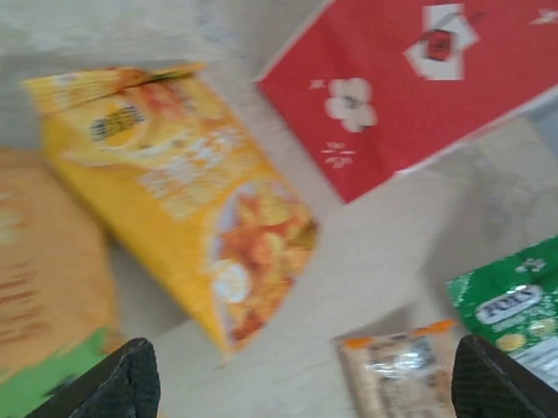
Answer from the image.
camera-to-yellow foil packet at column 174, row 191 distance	22.5 cm
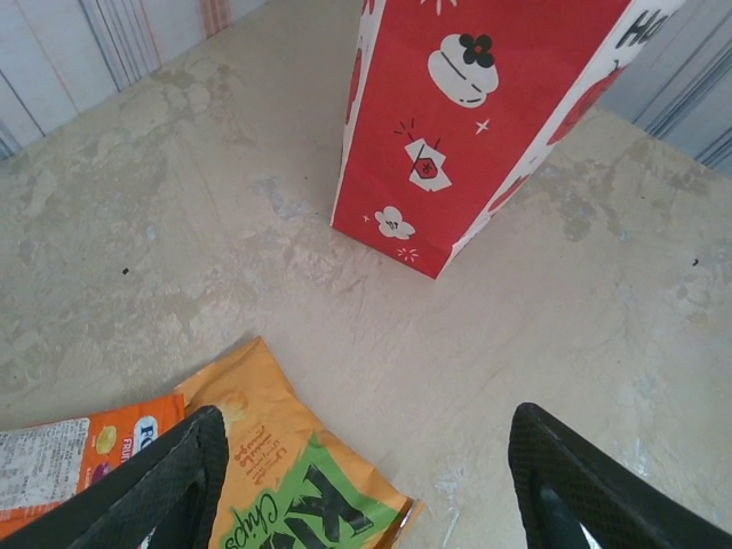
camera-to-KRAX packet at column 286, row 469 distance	28.0 cm
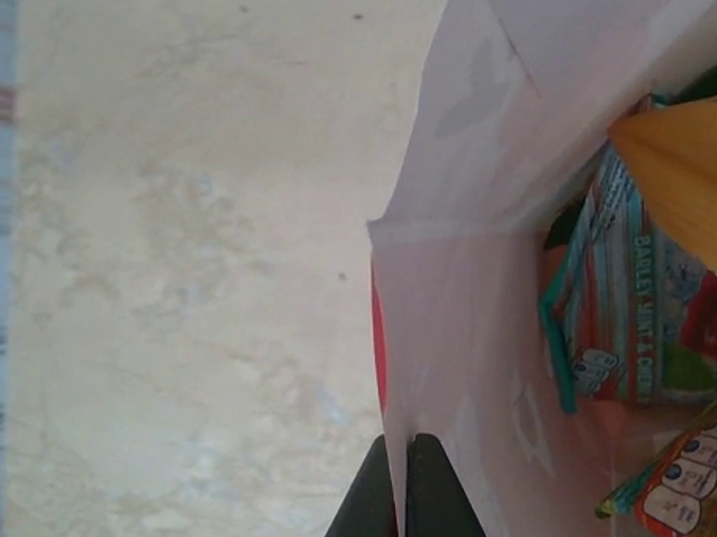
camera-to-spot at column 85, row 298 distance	50.0 cm
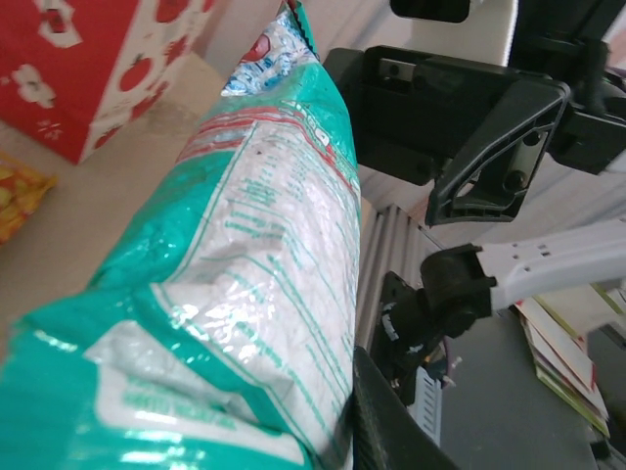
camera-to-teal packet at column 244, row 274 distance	6.6 cm
